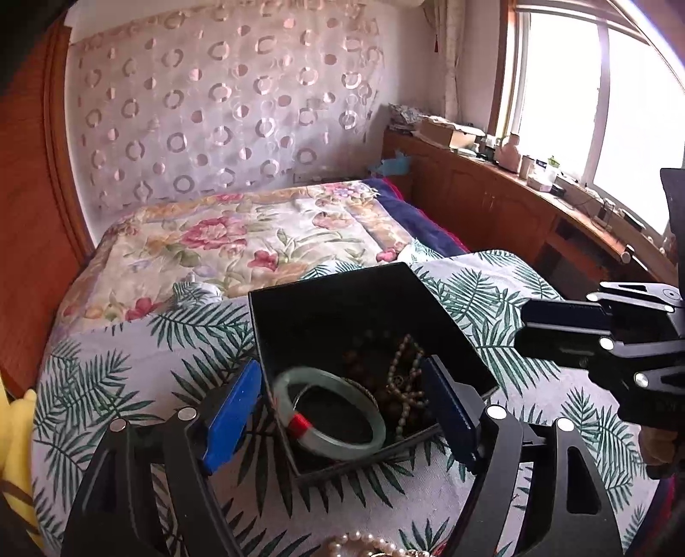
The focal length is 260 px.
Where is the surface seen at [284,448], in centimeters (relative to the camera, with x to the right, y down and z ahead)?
(-2.7, 7.2, 10.4)

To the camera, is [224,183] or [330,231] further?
[224,183]

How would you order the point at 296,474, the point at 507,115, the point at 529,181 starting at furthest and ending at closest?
the point at 507,115 > the point at 529,181 > the point at 296,474

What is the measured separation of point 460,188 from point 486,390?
1.544m

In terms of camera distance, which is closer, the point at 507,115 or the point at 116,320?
the point at 116,320

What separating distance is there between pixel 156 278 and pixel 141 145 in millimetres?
1347

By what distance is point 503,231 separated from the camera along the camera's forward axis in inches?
47.01

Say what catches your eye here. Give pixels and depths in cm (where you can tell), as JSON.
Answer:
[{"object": "pale green bangle", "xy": [329, 411]}, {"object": "black open box", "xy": [342, 295], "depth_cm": 20.4}, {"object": "palm-leaf bedspread", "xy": [128, 368], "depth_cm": 17.3}, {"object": "pearl strand", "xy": [368, 546]}]

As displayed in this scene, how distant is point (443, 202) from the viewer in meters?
1.547

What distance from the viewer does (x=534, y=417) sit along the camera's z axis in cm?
16.5

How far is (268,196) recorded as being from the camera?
3.819 ft

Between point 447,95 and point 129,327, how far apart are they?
2.186m

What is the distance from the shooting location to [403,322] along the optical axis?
0.220 metres

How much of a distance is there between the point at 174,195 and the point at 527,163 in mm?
2314

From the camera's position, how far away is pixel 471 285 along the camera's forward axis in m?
0.296

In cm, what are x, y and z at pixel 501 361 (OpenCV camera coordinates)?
(15.1, 6.7, 21.2)

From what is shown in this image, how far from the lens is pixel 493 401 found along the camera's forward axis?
0.593 feet

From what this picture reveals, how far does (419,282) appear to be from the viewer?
0.654 feet
